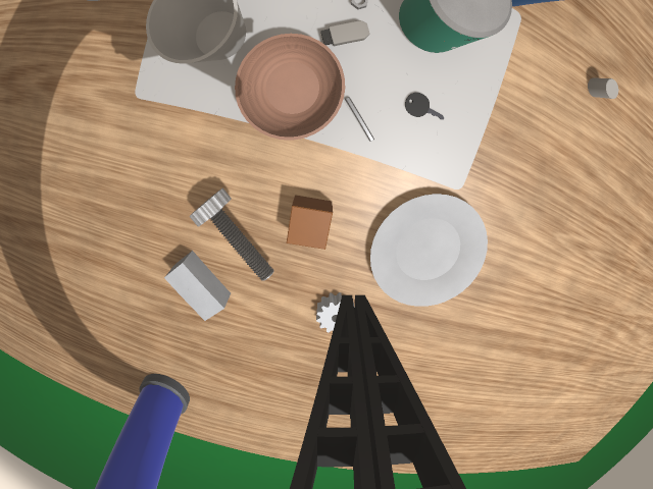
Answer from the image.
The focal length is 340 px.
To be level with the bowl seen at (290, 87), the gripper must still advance 10.0 inches.
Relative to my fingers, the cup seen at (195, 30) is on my left.
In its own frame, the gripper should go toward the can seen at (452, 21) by 3.3 inches to the right and 5.6 inches up.
